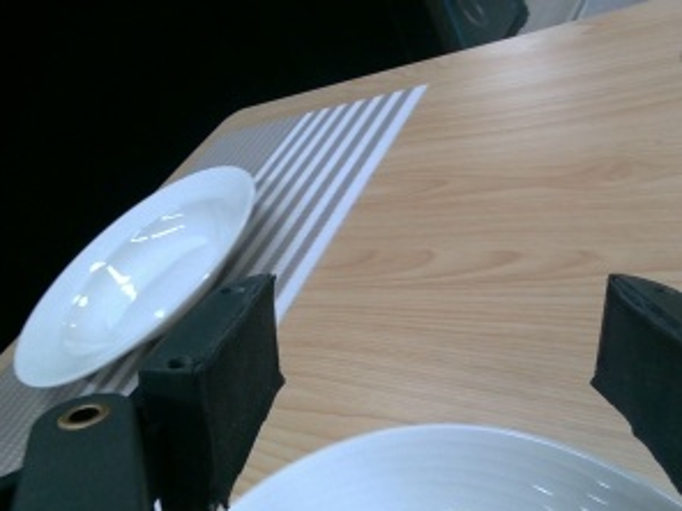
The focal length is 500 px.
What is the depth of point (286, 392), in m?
0.257
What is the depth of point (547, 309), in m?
0.218
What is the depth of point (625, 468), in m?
0.163
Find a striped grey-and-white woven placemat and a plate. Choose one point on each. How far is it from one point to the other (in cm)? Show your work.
Striped grey-and-white woven placemat: pixel (312, 155), depth ≈ 43.9 cm
Plate: pixel (134, 279), depth ≈ 41.6 cm
Offset in the image plane ≈ 18.1 cm
Depth offset = 43.9 − 41.6 = 2.3 cm
Straight-line distance = √(offset in the image plane² + depth offset²) = √(18.1² + 2.3²) = 18.2 cm
